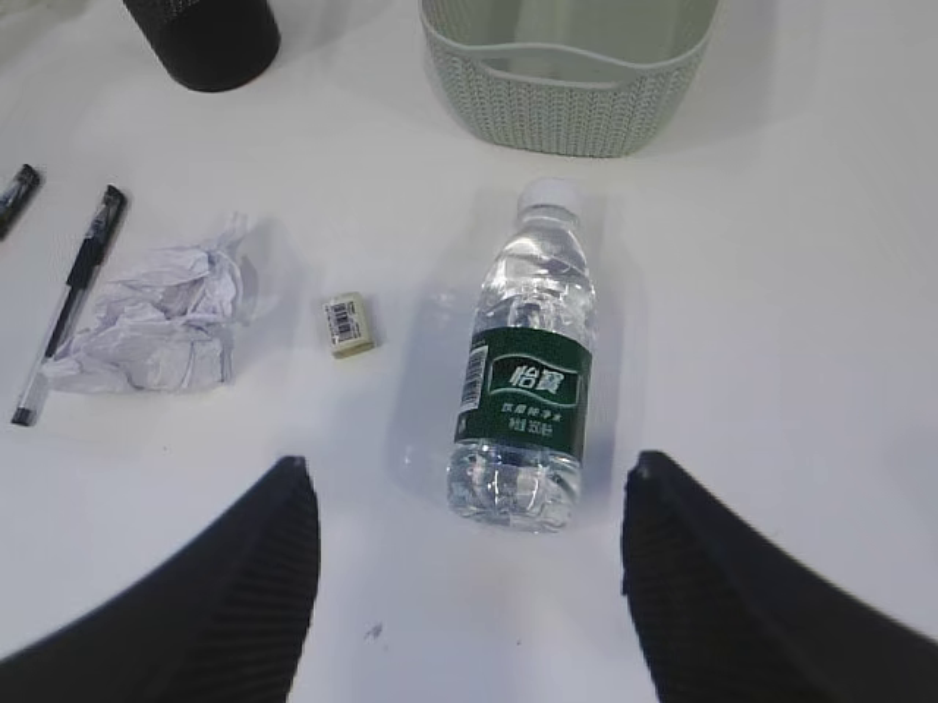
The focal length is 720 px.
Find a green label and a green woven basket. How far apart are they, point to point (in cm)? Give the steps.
Green label: pixel (528, 368), depth ≈ 32.0 cm
Green woven basket: pixel (564, 81), depth ≈ 35.6 cm
Difference across the image ≈ 14.1 cm
Depth difference = 35.6 − 32.0 = 3.6 cm
Total distance = √(difference across the image² + depth difference²) = √(14.1² + 3.6²) = 14.6 cm
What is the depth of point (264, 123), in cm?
46.1
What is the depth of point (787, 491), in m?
0.346
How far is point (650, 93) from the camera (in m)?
0.357
